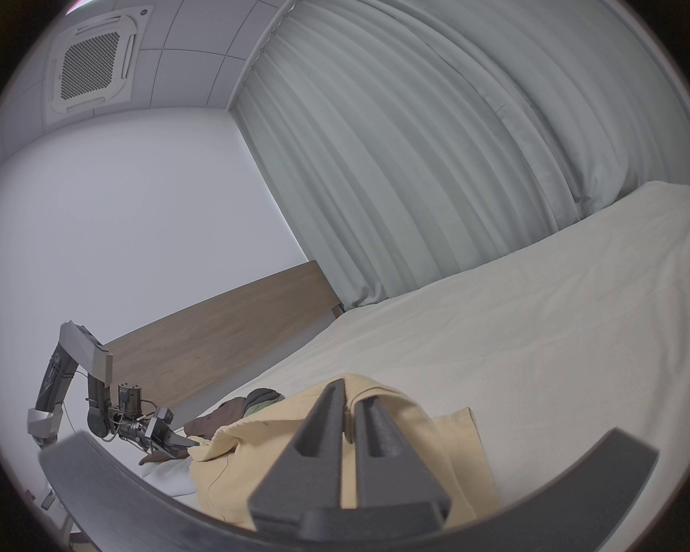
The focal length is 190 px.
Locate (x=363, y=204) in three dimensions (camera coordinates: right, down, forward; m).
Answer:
(0.113, -0.433, 1.137)

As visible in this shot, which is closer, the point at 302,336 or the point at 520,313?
the point at 520,313

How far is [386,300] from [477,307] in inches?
27.60

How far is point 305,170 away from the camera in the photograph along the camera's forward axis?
1272 millimetres

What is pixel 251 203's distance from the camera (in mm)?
1380

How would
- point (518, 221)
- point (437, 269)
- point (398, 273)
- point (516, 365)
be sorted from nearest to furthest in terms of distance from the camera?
point (516, 365), point (518, 221), point (437, 269), point (398, 273)

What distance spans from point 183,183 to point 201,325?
1.030m

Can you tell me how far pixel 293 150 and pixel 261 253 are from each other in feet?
2.632

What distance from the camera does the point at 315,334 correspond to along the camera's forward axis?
123.2 centimetres

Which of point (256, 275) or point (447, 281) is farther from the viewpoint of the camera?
point (256, 275)

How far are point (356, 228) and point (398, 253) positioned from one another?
295 mm

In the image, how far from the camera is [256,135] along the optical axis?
1.410 m

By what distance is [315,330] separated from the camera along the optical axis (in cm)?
124.9

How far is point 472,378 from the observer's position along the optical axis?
252mm

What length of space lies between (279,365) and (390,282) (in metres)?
0.781

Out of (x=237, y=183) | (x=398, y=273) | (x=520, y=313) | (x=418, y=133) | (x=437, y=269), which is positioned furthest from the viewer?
(x=237, y=183)

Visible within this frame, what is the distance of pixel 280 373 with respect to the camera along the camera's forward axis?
0.745 metres

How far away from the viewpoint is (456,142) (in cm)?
70.0

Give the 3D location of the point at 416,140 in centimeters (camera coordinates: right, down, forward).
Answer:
(34.6, -66.1, 79.6)

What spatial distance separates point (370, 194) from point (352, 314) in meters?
0.725

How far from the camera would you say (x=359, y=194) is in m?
1.125

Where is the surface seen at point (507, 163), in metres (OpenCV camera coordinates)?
(0.715, -0.503, 0.621)
